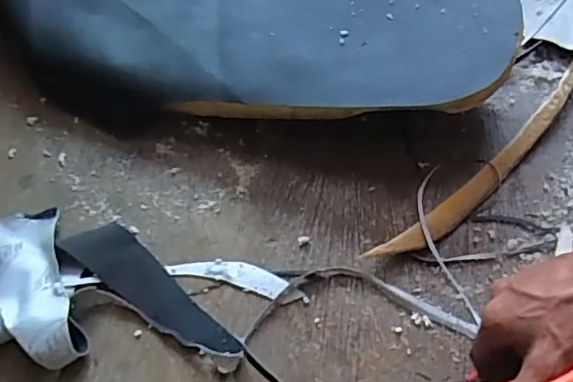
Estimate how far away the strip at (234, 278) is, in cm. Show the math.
Endpoints: (166, 265), (281, 293)
Actual span ≈ 11.5 cm
Span in pixels = √((281 - 166)² + (293 - 265)²) = 118 px
Focal length ≈ 540 px
Depth = focal length · actual span / span in pixels = 540 · 11.5 / 118 = 52.6 cm
